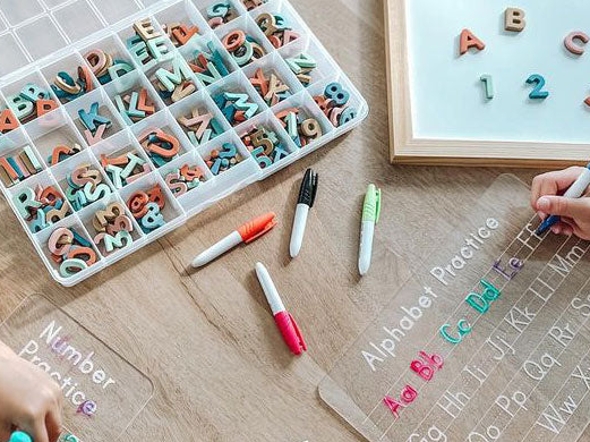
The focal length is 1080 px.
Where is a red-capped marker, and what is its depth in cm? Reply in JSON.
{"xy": [281, 313], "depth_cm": 103.1}
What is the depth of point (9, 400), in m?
0.950
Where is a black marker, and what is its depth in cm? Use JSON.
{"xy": [302, 210], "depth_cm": 106.5}
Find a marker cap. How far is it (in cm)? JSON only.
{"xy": [290, 332], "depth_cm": 102.4}
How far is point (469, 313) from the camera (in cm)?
105.5
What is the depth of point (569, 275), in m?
1.079
